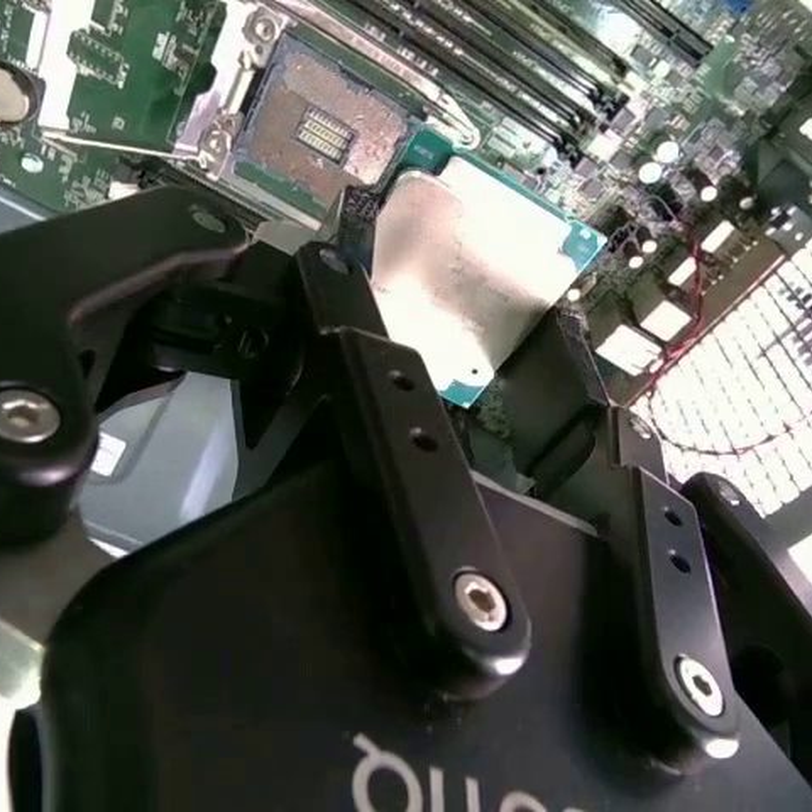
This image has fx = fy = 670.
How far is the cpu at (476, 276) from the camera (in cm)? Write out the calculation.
Real size ≈ 4.4 cm
Endpoints: (385, 200), (534, 325)
Size in the image = √((534 - 385)² + (325 - 200)²) = 194 px
Distance from the camera = focal length × real size / size in the image = 670 × 4.4 / 194 = 15.2 cm
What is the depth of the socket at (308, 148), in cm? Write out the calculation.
Real size ≈ 5.5 cm
Endpoints: (282, 196), (351, 74)
Size in the image = √((351 - 282)² + (196 - 74)²) = 140 px
Distance from the camera = focal length × real size / size in the image = 670 × 5.5 / 140 = 26.3 cm
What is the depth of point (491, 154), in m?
0.261
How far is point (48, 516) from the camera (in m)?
0.065
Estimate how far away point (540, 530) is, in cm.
9.4
